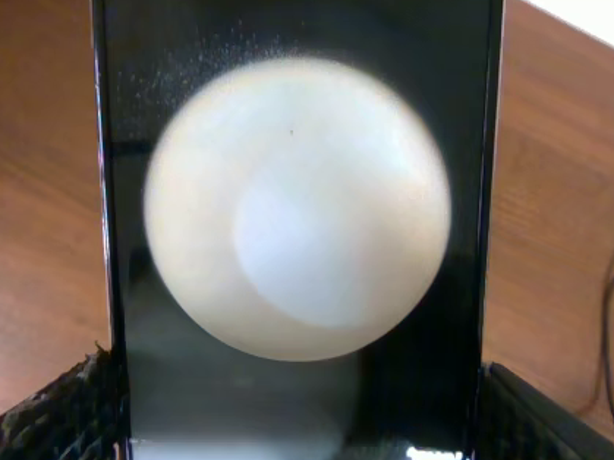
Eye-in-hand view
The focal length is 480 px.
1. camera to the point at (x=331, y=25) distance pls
About 3.3 inches
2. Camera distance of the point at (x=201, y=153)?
About 3.4 inches
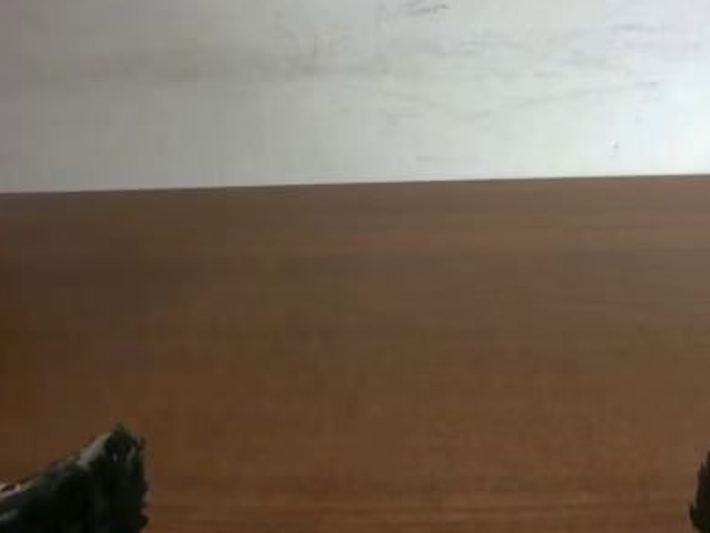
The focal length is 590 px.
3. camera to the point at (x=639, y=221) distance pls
About 19.6 inches
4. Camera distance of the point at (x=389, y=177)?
About 24.9 inches
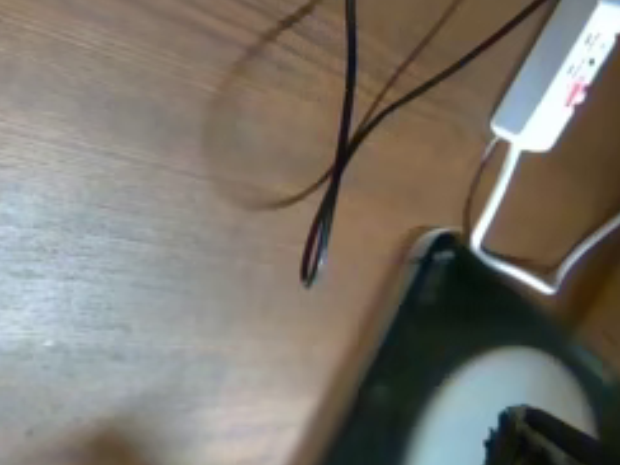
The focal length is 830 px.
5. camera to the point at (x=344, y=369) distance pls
About 26.1 inches
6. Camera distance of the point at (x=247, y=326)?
About 21.0 inches
